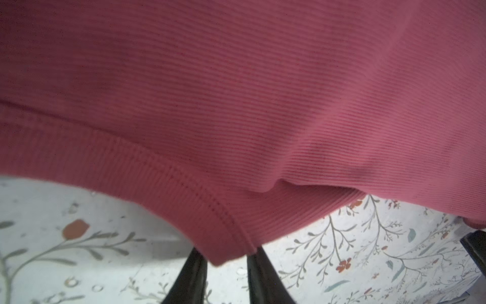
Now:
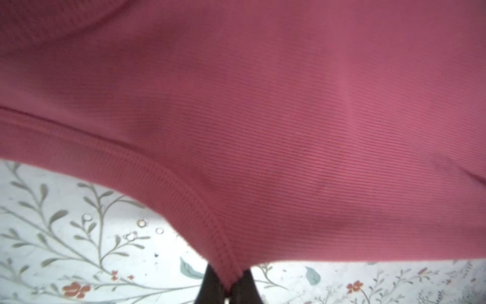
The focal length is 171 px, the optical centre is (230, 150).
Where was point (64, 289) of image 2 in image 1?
out of view
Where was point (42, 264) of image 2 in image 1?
out of view
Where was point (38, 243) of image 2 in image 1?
out of view
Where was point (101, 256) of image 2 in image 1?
out of view
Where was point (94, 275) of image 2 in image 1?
out of view
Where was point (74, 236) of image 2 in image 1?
out of view
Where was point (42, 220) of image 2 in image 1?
out of view
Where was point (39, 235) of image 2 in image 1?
out of view
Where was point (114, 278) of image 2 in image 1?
out of view
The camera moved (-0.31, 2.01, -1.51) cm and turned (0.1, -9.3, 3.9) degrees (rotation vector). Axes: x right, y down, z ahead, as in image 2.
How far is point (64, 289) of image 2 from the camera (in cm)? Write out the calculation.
In image 1: out of view, so can't triangulate
Estimated depth ≈ 11.4 cm
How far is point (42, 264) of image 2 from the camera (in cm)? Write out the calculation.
In image 1: out of view, so can't triangulate
Estimated depth ≈ 10.5 cm
